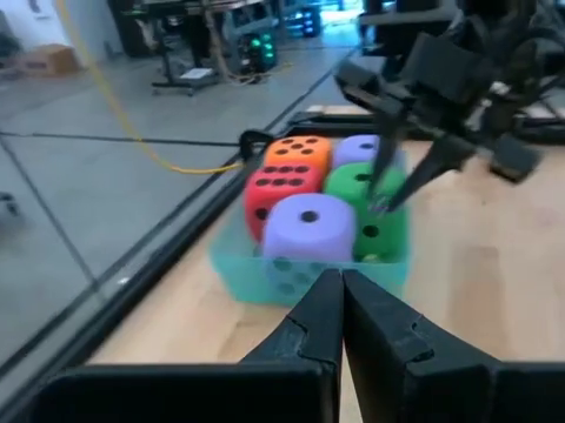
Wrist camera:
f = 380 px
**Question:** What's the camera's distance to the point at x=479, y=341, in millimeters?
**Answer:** Estimated at 302 mm.

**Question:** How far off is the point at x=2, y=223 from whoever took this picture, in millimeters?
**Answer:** The point at x=2, y=223 sits about 2321 mm away.

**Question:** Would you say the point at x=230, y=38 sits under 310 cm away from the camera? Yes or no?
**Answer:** no

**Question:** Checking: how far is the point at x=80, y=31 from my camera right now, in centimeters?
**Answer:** The depth is 547.0 cm.

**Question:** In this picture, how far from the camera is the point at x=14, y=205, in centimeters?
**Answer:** I'd say 245.2 cm.

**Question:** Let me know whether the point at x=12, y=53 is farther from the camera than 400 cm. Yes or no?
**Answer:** yes

